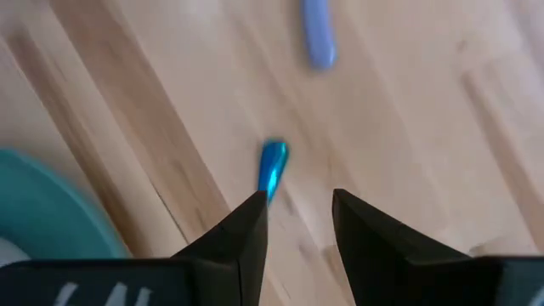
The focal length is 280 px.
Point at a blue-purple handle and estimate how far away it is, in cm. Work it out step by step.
Pixel: (318, 28)
Edge pixels: (306, 36), (332, 31)
Span in pixels = √((332 − 306)² + (36 − 31)²) = 26 px
True span ≈ 1.7 cm
Depth = focal length × true span / span in pixels = 280 × 1.7 / 26 = 18.3 cm
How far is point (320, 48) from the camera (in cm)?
17.9
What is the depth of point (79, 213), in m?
0.20
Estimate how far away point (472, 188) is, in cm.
18.6
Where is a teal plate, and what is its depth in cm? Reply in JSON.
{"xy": [55, 224], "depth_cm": 20.1}
